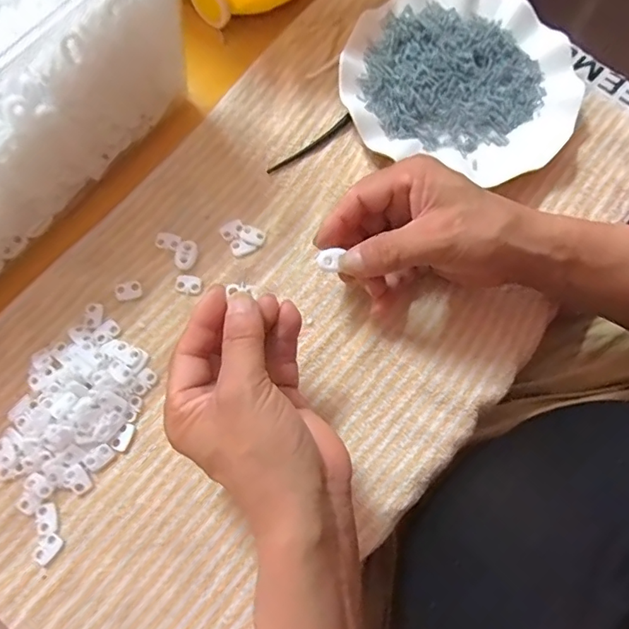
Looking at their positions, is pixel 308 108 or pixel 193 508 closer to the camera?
pixel 193 508

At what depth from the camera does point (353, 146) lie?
397 mm

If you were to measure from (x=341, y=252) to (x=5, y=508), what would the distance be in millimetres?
270

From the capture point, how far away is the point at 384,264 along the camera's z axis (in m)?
0.301

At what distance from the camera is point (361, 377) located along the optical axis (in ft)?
1.124

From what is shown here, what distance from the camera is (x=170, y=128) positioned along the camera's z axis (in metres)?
0.398

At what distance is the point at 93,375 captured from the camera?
0.328 meters

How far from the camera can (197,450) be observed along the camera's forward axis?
0.250 meters

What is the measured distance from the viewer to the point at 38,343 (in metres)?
0.341

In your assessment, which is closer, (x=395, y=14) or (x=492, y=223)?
(x=492, y=223)

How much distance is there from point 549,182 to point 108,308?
33.8 centimetres

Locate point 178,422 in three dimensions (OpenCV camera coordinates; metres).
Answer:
(-0.072, 0.057, 0.259)

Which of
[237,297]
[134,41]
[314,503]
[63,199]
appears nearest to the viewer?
[314,503]

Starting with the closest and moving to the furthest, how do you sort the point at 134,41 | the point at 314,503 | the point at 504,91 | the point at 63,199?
the point at 314,503
the point at 134,41
the point at 63,199
the point at 504,91

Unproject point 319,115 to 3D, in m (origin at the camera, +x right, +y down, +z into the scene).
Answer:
(0.004, -0.159, 0.405)

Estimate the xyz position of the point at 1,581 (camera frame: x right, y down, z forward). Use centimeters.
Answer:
(-19.3, 16.4, 29.8)

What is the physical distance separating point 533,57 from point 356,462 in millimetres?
350

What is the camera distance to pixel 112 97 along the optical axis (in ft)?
1.082

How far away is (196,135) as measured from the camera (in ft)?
1.306

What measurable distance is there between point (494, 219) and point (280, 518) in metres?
0.203

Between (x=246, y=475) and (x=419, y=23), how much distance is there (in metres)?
0.378

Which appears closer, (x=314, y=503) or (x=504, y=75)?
(x=314, y=503)

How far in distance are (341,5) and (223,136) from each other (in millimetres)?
158
